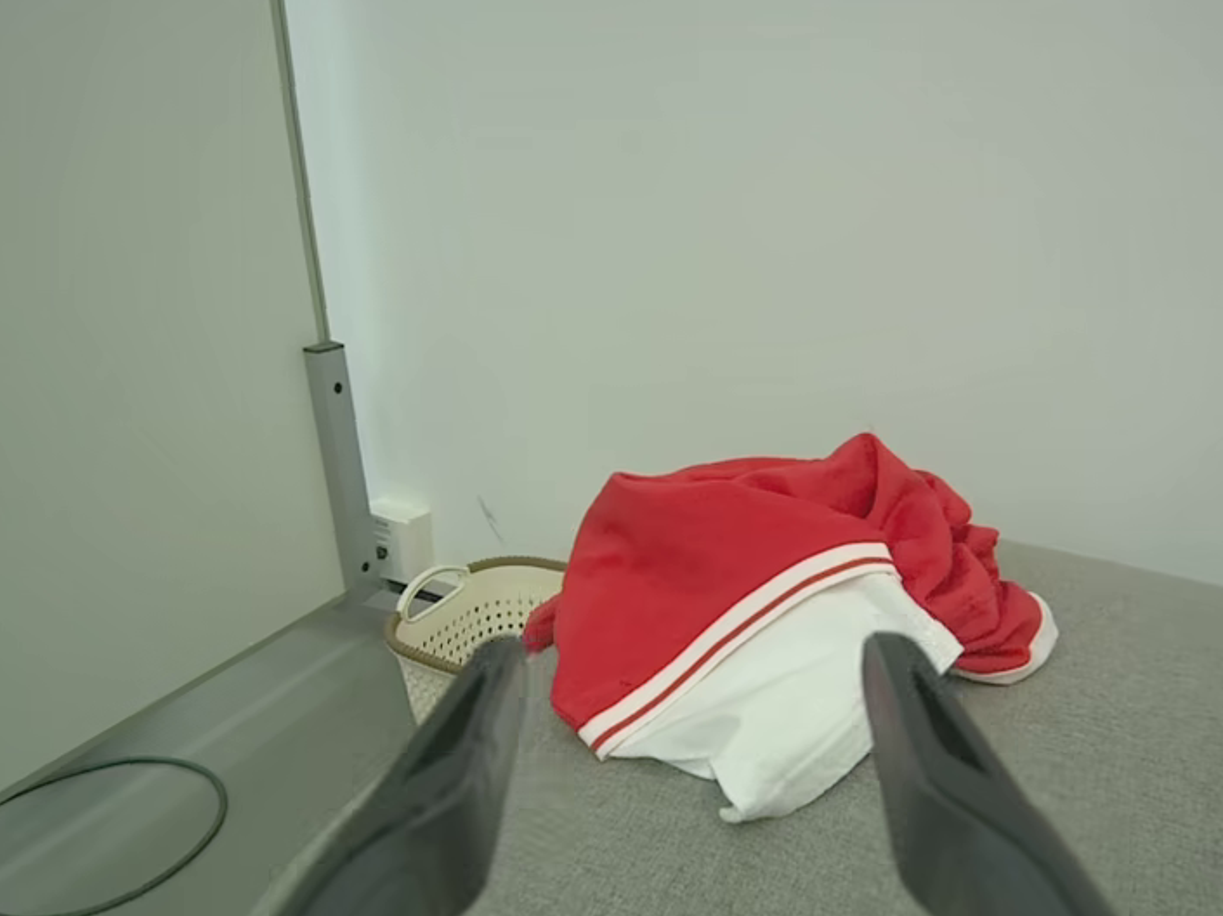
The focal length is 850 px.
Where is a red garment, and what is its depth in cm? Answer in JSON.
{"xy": [720, 542], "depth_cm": 37.8}
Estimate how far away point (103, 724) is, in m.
0.76
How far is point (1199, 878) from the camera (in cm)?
27.5
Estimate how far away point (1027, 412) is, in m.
0.67
